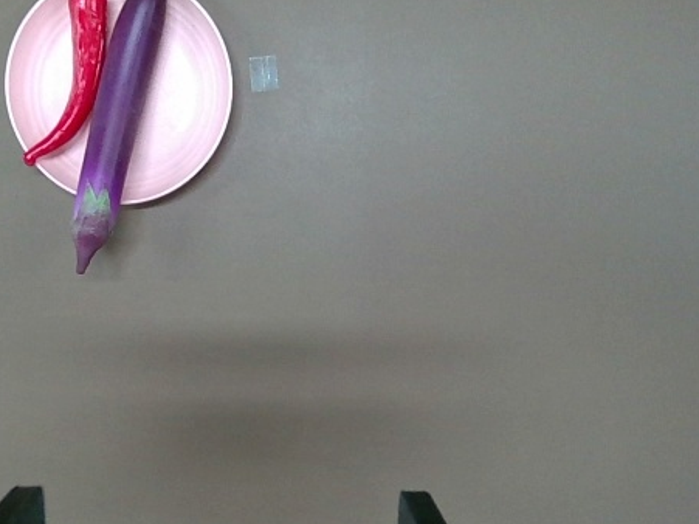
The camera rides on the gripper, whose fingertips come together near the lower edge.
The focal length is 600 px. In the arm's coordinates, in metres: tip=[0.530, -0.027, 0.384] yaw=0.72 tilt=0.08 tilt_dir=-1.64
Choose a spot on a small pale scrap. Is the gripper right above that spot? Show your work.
Small pale scrap: at (261, 73)
Where the gripper would land: (276, 280)
Gap right in the picture ≈ -0.011 m
Gap up in the picture ≈ 0.185 m
Picture right, in the arm's axes = (cos(yaw), sin(yaw)) = (cos(0.72), sin(0.72)) = (0.752, 0.659)
Picture up, in the arm's axes = (-sin(yaw), cos(yaw)) = (-0.659, 0.752)
Move = gap right × picture right + gap up × picture up = -0.011 × (0.752, 0.659) + 0.185 × (-0.659, 0.752) = (-0.130, 0.132) m
New position = tip + move = (0.530, -0.027) + (-0.130, 0.132) = (0.400, 0.105) m
Length of the move = √((-0.130)² + 0.132²) = 0.185 m
Lined up (within 0.02 m)? 0.185 ≥ 0.02, so no
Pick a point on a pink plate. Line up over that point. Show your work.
Pink plate: at (197, 82)
Where the gripper would land: (276, 280)
Gap right in the picture ≈ -0.066 m
Gap up in the picture ≈ 0.176 m
Picture right, in the arm's axes = (cos(yaw), sin(yaw)) = (cos(0.72), sin(0.72)) = (0.752, 0.659)
Picture up, in the arm's axes = (-sin(yaw), cos(yaw)) = (-0.659, 0.752)
Move = gap right × picture right + gap up × picture up = -0.066 × (0.752, 0.659) + 0.176 × (-0.659, 0.752) = (-0.166, 0.089) m
New position = tip + move = (0.530, -0.027) + (-0.166, 0.089) = (0.364, 0.062) m
Length of the move = √((-0.166)² + 0.089²) = 0.188 m
Lined up before the move (within 0.02 m)? 0.188 ≥ 0.02, so no
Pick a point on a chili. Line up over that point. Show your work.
Chili: at (87, 51)
Where the gripper would land: (276, 280)
Gap right in the picture ≈ -0.155 m
Gap up in the picture ≈ 0.201 m
Picture right, in the arm's axes = (cos(yaw), sin(yaw)) = (cos(0.72), sin(0.72)) = (0.752, 0.659)
Picture up, in the arm's axes = (-sin(yaw), cos(yaw)) = (-0.659, 0.752)
Move = gap right × picture right + gap up × picture up = -0.155 × (0.752, 0.659) + 0.201 × (-0.659, 0.752) = (-0.249, 0.049) m
New position = tip + move = (0.530, -0.027) + (-0.249, 0.049) = (0.281, 0.022) m
Length of the move = √((-0.249)² + 0.049²) = 0.254 m
Lined up before the move (within 0.02 m)? 0.254 ≥ 0.02, so no
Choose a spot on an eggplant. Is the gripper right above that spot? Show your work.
Eggplant: at (115, 113)
Where the gripper would land: (276, 280)
Gap right in the picture ≈ -0.129 m
Gap up in the picture ≈ 0.147 m
Picture right, in the arm's axes = (cos(yaw), sin(yaw)) = (cos(0.72), sin(0.72)) = (0.752, 0.659)
Picture up, in the arm's axes = (-sin(yaw), cos(yaw)) = (-0.659, 0.752)
Move = gap right × picture right + gap up × picture up = -0.129 × (0.752, 0.659) + 0.147 × (-0.659, 0.752) = (-0.194, 0.026) m
New position = tip + move = (0.530, -0.027) + (-0.194, 0.026) = (0.336, -0.001) m
Length of the move = √((-0.194)² + 0.026²) = 0.196 m
Lined up (within 0.02 m)? 0.196 ≥ 0.02, so no
